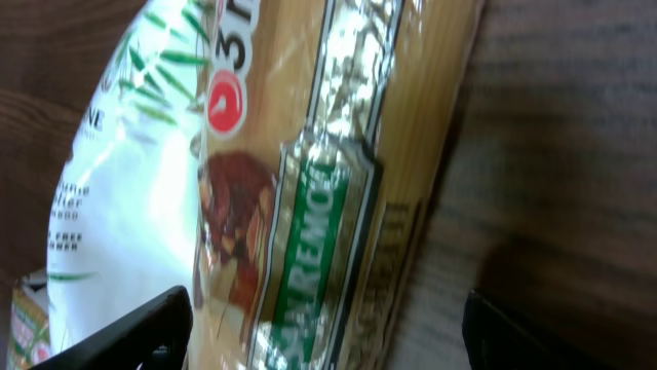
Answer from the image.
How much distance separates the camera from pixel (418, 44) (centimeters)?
8 cm

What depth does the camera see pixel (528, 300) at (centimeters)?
10 cm

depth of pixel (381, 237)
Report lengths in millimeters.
89 mm

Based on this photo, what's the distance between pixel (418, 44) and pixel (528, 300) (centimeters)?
8 cm

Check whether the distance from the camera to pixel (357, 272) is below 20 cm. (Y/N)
Y

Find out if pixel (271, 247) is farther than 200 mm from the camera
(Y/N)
N

